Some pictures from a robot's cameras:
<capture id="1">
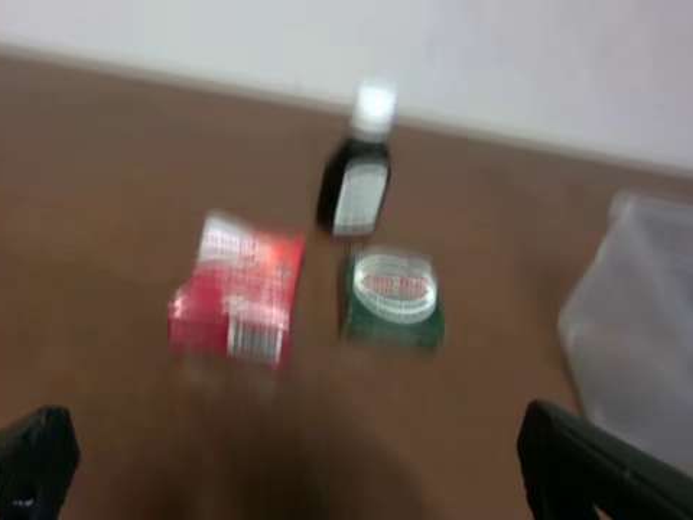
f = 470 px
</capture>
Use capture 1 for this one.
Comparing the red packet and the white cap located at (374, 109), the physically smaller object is the white cap.
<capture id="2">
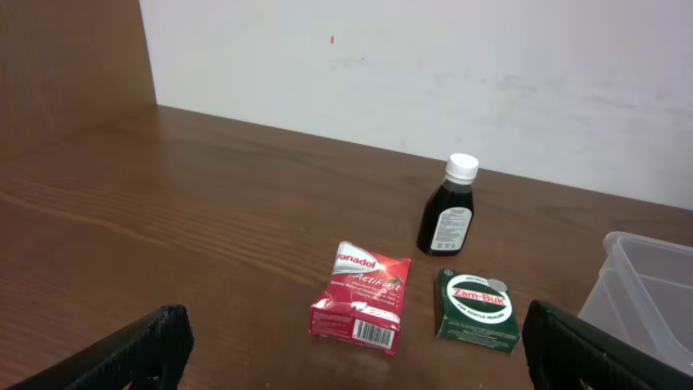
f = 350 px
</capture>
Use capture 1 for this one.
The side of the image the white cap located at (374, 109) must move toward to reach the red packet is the left.
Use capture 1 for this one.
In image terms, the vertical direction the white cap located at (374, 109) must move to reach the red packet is down.
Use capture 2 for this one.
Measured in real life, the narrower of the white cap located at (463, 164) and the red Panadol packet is the white cap.
